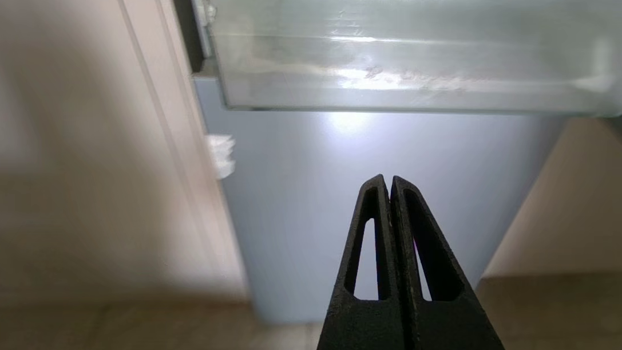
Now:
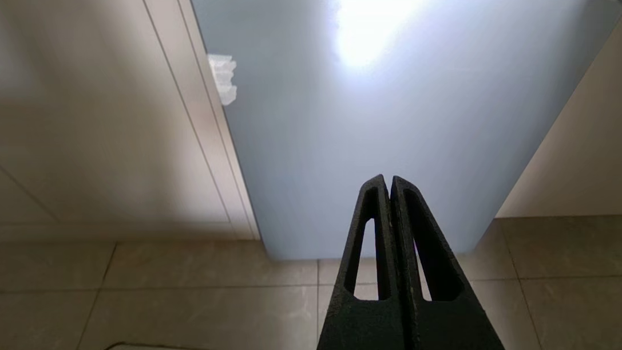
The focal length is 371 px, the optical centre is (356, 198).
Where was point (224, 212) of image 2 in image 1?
[215, 276]
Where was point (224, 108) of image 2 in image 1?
[220, 181]
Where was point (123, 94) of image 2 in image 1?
[125, 167]
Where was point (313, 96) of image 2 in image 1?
[305, 170]
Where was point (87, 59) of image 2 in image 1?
[95, 137]
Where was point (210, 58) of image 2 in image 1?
[211, 138]
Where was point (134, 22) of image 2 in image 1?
[141, 106]
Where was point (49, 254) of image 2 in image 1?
[32, 321]
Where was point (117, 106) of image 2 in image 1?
[118, 178]
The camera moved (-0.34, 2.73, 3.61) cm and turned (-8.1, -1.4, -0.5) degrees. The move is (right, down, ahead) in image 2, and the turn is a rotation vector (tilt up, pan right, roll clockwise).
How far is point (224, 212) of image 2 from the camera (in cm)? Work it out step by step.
In image 1: (215, 276)
Lens distortion: small
With the camera's turn undone = (215, 276) rotated by (8.1, 1.4, 0.5) degrees = (227, 221)
Shift in y = 221 − 212 = 9 px, too small to triangulate
Depth by eye ≈ 103.8 cm
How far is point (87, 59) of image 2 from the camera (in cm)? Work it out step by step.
In image 1: (95, 137)
Lens distortion: small
With the camera's turn undone = (95, 137) rotated by (8.1, 1.4, 0.5) degrees = (100, 81)
Shift in y = 81 − 59 = 22 px
Pixels from centre = 81 − 198 = -117 px
Depth = (focal length × move down − pixels from centre × move ahead) / shift = (371 × 2.73 − (-117) × 3.61) / 22 = (1012.83 − (-422.37)) / 22 = 1435.2 / 22 = 65.2 cm
